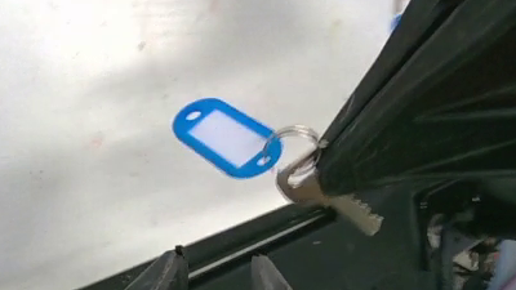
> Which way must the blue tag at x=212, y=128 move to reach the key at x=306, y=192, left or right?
Right
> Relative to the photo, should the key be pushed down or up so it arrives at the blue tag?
Up
